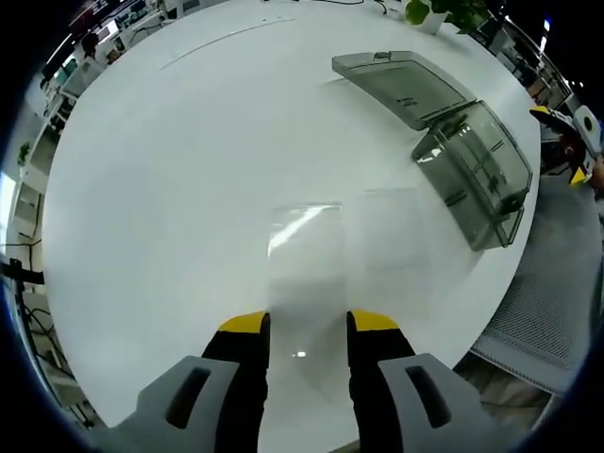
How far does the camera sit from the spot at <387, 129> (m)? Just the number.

0.164

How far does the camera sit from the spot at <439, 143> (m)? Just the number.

0.116

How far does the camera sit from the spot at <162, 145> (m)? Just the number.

0.154

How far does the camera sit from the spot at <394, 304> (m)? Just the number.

0.127

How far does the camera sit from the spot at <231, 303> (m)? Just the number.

0.124

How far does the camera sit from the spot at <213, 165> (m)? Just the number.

0.149

